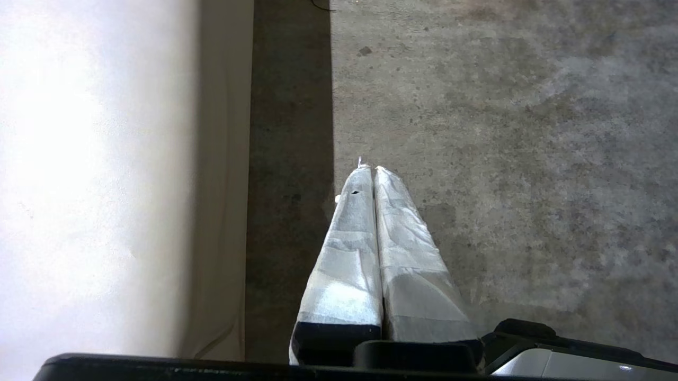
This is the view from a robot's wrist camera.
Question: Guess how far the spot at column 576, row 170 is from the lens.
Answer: 676 mm, roughly.

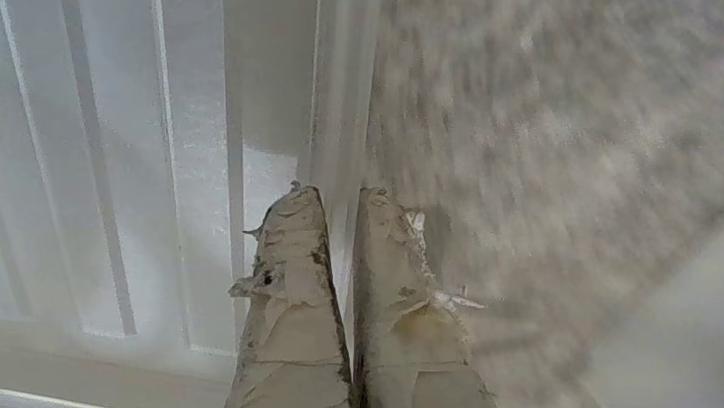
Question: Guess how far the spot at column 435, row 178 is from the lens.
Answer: 221 mm, roughly.

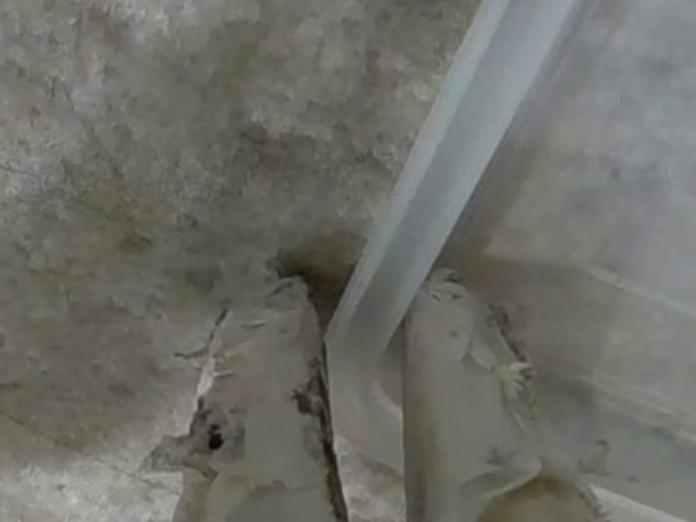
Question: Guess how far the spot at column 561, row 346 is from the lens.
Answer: 128 mm, roughly.

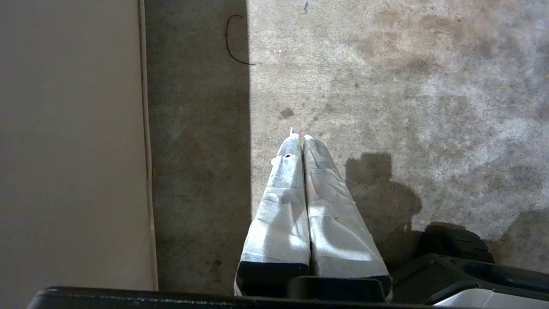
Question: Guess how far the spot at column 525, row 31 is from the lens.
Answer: 504 mm, roughly.

